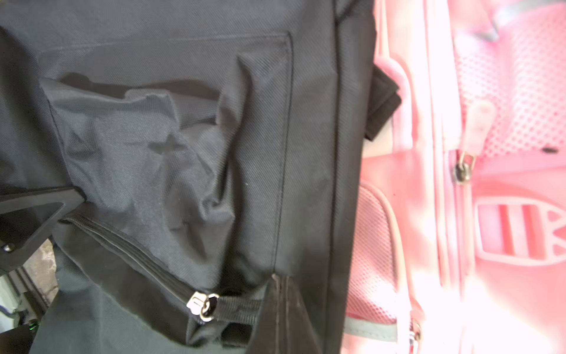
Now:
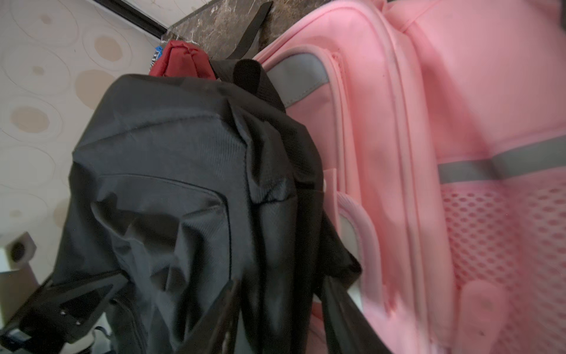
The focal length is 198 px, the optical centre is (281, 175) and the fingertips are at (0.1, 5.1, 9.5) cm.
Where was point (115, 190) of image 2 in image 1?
[80, 67]
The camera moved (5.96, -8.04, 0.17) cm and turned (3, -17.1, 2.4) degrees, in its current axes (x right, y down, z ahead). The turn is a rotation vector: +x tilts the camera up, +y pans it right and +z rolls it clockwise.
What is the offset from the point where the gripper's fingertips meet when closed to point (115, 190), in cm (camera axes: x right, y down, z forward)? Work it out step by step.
Same point in image 1: (80, 67)
Lens distortion: small, but non-square pixels can throw off triangulation
Estimated depth ~ 19.7 cm
Right of the camera ~ -16.5 cm
Down from the camera ~ 1.3 cm
Offset = (right, down, depth) - fingertips = (-16.5, 1.3, 19.7) - (0.1, 5.1, 9.5) = (-16.6, -3.8, 10.2) cm
Between the fingers? no
